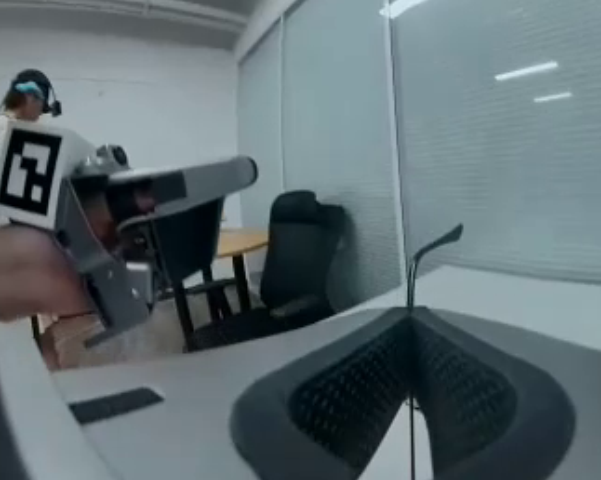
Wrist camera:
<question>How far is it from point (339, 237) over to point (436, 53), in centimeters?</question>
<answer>Approximately 95.9 cm.</answer>
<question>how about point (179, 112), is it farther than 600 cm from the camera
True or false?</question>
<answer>False</answer>
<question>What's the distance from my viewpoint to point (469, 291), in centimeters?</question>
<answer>Around 71.7 cm.</answer>
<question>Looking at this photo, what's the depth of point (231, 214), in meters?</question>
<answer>Somewhere near 3.091 m.</answer>
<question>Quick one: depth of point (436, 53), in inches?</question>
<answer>Roughly 30.5 in.</answer>
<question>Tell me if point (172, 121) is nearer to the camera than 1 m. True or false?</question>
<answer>False</answer>
